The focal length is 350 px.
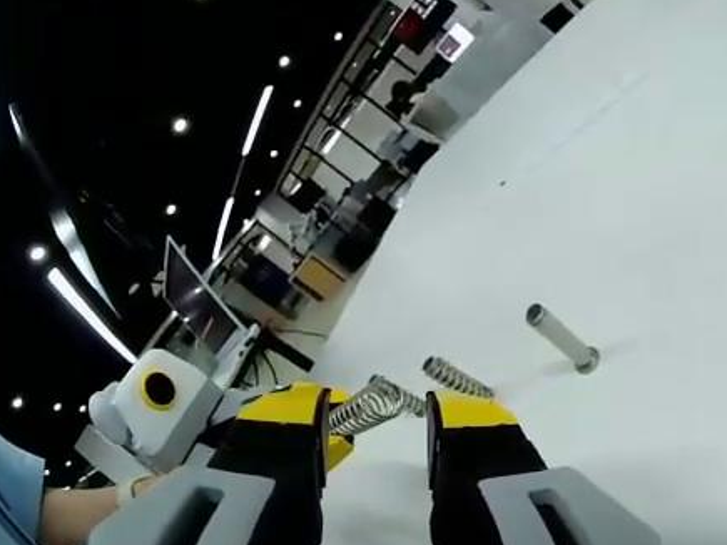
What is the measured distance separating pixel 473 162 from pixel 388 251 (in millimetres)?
281

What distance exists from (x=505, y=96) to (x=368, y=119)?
5624mm

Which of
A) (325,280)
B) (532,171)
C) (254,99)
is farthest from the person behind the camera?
(325,280)

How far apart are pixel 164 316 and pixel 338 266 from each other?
3433 millimetres

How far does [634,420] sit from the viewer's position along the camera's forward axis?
0.123m

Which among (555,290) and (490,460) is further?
(555,290)

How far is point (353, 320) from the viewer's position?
70.3 cm

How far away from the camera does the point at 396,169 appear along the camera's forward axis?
543.3 cm

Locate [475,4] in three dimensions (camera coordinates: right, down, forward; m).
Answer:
(0.737, -1.744, 1.749)

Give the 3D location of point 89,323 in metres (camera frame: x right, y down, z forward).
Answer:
(-3.352, 0.721, 3.366)

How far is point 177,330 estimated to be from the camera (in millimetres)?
5897

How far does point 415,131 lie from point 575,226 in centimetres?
231.5

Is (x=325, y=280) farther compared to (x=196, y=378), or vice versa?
(x=325, y=280)

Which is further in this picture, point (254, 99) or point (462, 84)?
point (254, 99)

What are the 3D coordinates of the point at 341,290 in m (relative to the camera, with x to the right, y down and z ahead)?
(-0.308, 0.252, 5.042)

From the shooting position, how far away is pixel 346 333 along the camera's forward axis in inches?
26.50

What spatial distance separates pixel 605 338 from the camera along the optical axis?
0.172 metres

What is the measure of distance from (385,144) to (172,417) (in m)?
5.809

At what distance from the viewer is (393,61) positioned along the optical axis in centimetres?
522.2

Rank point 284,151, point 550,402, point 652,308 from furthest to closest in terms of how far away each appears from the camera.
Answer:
point 284,151
point 550,402
point 652,308

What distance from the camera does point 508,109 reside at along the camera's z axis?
0.680 m

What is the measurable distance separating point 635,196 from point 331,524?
1.259ft

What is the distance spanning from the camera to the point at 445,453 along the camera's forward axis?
0.250 feet
